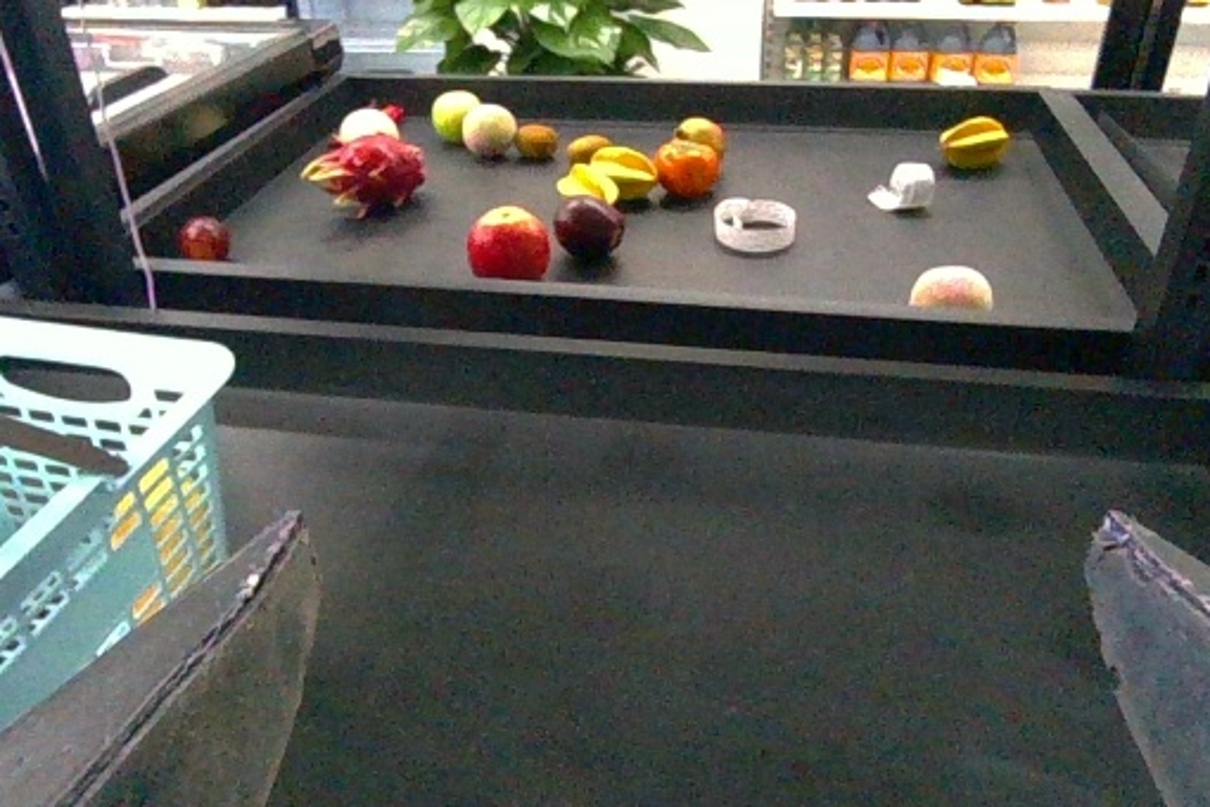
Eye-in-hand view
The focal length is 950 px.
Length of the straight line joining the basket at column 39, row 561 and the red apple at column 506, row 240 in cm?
65.8 centimeters.
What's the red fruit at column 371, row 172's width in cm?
9.5 centimeters.
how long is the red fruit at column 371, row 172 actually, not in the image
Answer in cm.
14.2 centimeters.
